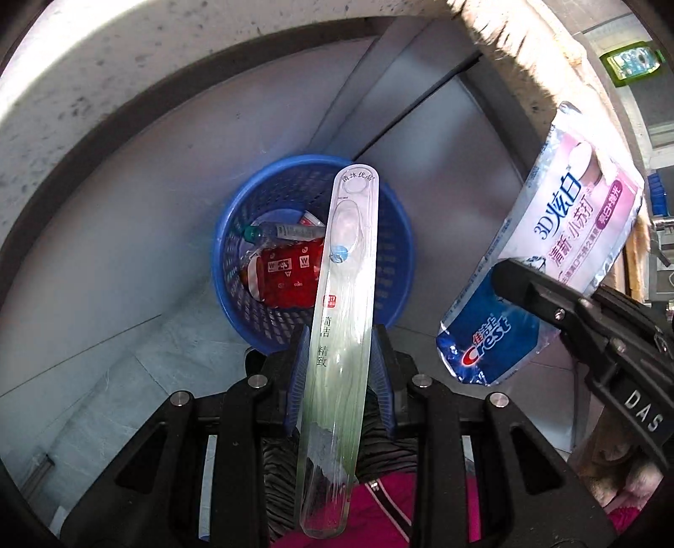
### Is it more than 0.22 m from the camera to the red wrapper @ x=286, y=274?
Yes.

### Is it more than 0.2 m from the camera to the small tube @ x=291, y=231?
Yes.

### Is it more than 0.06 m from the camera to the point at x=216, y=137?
Yes.

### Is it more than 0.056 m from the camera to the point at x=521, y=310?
Yes.

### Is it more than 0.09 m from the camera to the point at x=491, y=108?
Yes.

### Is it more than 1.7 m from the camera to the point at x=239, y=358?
No.

